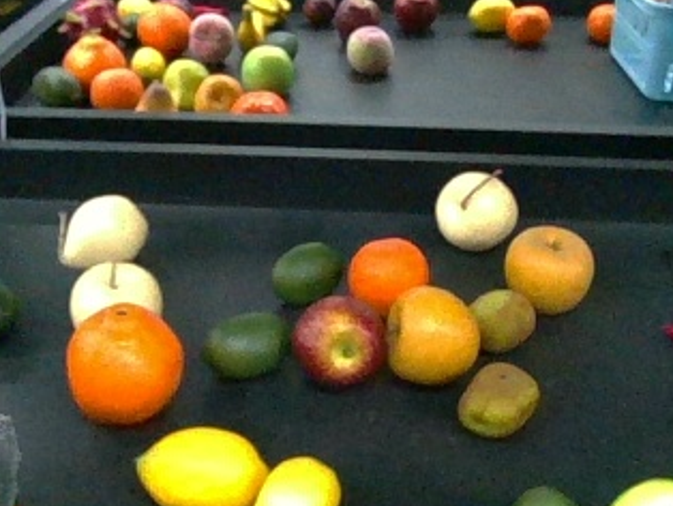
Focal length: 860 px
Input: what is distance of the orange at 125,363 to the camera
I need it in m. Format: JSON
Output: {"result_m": 0.682}
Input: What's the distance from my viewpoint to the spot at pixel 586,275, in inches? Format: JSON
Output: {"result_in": 34.8}
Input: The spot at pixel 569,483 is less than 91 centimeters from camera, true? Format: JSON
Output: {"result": true}
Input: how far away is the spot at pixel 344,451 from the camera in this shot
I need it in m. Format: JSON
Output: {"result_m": 0.697}
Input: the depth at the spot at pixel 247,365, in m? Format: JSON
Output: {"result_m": 0.756}
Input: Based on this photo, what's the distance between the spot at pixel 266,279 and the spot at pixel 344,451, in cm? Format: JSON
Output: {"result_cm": 29.1}
